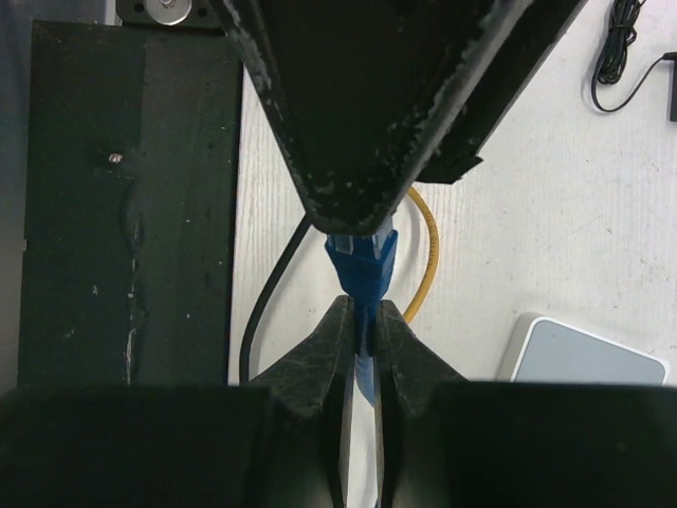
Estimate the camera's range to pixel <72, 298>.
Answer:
About 31.3 cm
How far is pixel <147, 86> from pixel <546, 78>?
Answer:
About 27.3 cm
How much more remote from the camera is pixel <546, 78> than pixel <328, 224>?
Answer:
About 24.0 cm
